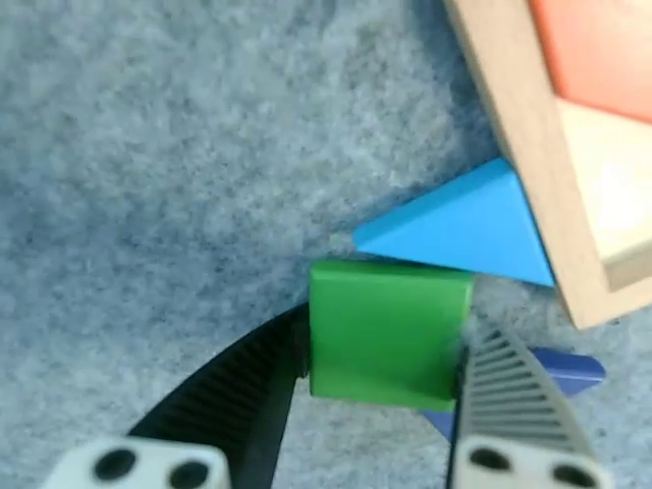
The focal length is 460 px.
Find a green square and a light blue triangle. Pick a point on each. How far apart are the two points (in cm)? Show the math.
Green square: at (385, 320), depth ≈ 10.5 cm
Light blue triangle: at (474, 224), depth ≈ 9.5 cm
Difference across the image ≈ 2.7 cm
Depth difference = 10.5 - 9.5 = 1.0 cm
Straight-line distance = sqrt(difference across the image^2 + depth difference^2) = sqrt(2.7^2 + 1.0^2) = 2.9 cm
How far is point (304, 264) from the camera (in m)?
0.109
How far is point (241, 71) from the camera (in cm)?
8.2
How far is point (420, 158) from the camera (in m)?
0.094
